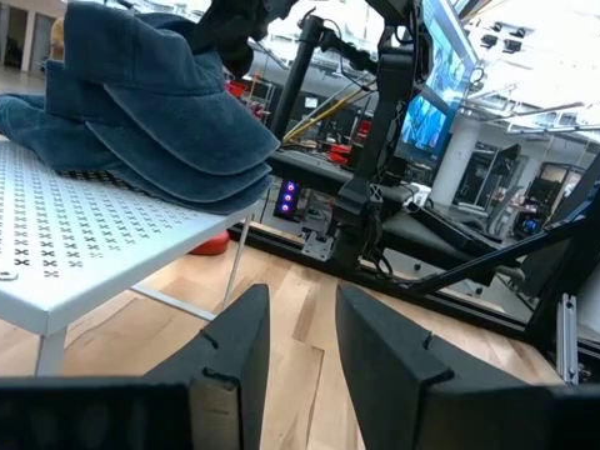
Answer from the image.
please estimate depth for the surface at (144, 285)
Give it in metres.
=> 0.536 m
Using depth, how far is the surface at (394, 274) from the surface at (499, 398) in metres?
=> 0.760 m
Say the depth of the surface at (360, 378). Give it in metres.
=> 0.086 m
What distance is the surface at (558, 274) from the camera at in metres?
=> 0.674 m
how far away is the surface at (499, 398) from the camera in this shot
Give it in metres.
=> 0.044 m
